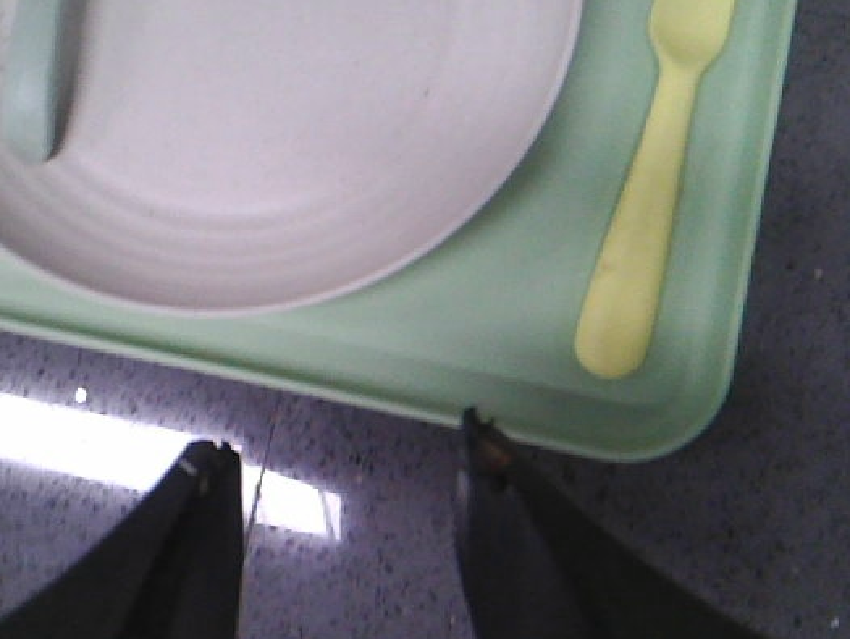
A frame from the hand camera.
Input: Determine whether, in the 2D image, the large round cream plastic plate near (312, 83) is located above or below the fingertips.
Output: above
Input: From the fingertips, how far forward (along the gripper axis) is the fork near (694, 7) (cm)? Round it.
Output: about 18 cm
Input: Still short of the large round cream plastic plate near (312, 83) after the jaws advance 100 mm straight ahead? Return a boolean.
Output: true
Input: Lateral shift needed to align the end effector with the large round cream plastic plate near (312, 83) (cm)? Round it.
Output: left 1 cm
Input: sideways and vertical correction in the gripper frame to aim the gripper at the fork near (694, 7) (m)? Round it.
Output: right 0.11 m and up 0.06 m
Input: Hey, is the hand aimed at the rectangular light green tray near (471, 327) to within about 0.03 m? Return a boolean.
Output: false
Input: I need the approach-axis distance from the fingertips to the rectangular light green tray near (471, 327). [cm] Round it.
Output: about 14 cm
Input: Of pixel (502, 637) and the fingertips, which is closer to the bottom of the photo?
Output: pixel (502, 637)
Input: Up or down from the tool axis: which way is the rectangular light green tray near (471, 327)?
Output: down
